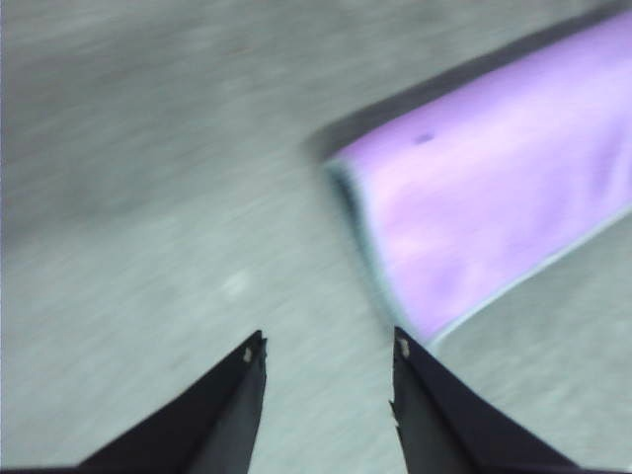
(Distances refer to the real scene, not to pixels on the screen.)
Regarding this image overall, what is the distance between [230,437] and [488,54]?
0.230 meters

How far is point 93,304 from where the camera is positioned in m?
0.186

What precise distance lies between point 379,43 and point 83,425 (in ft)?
0.712

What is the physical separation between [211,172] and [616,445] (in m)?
0.377

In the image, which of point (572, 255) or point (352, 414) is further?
point (572, 255)

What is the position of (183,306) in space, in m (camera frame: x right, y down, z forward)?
(-0.065, 0.031, 0.201)

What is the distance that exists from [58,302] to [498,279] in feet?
0.712

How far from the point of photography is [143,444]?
2.88 inches

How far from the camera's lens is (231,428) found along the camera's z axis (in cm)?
9.1

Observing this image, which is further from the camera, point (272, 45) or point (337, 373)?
point (337, 373)

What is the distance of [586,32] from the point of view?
25.6 centimetres

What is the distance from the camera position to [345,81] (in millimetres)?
212

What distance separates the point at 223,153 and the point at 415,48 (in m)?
0.109

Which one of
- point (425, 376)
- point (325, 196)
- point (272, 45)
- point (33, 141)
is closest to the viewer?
point (425, 376)

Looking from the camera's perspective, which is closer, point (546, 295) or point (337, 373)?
point (337, 373)

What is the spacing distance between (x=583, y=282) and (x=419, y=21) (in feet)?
0.679

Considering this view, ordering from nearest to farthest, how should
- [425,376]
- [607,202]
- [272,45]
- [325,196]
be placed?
[425,376], [272,45], [325,196], [607,202]

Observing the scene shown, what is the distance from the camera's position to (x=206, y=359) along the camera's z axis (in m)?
0.210

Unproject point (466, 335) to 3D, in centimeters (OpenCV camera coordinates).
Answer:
(8.3, 6.0, 27.2)

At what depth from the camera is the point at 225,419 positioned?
0.285 feet

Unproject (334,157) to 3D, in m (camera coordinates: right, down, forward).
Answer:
(0.002, -0.035, 0.197)

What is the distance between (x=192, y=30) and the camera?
7.16 inches

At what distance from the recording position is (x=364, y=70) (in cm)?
21.5
